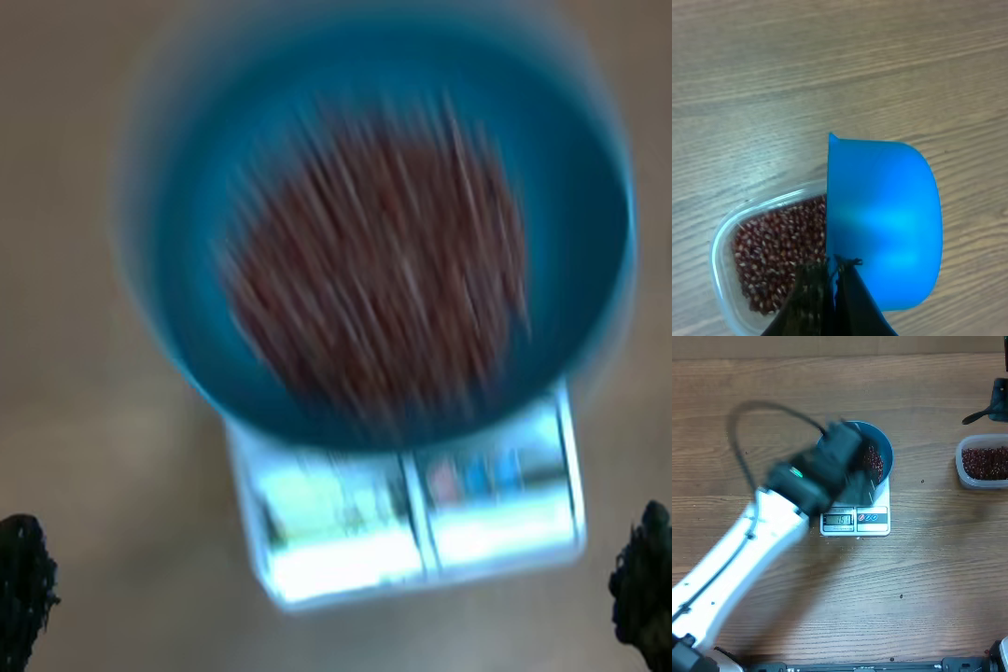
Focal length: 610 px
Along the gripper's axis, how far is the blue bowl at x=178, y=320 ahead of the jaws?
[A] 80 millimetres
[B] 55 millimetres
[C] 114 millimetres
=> C
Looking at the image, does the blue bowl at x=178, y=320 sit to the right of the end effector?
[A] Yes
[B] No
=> B
